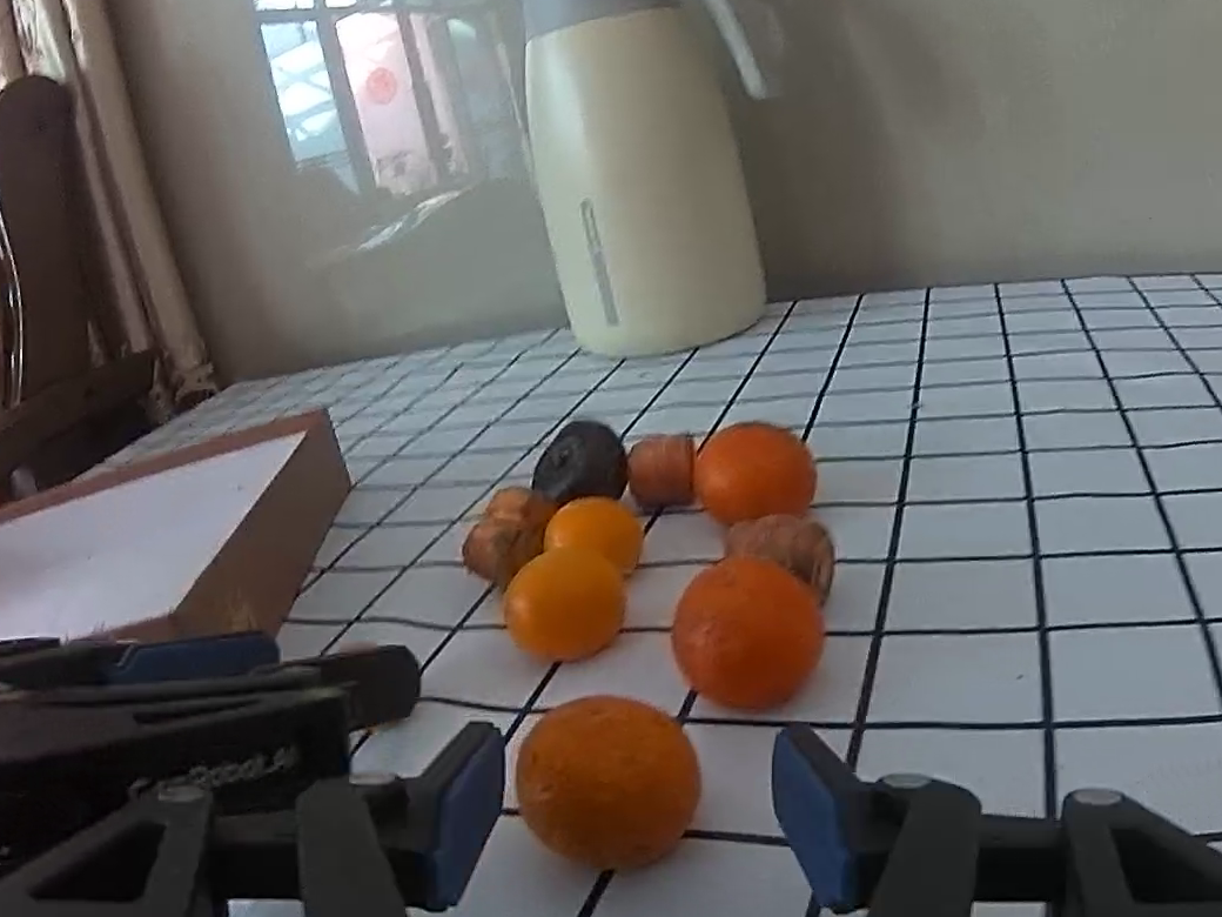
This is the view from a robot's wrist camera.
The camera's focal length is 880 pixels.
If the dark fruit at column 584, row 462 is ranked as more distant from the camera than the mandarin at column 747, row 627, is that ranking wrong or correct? Correct
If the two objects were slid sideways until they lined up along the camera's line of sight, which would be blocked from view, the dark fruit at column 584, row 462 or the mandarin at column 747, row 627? The dark fruit
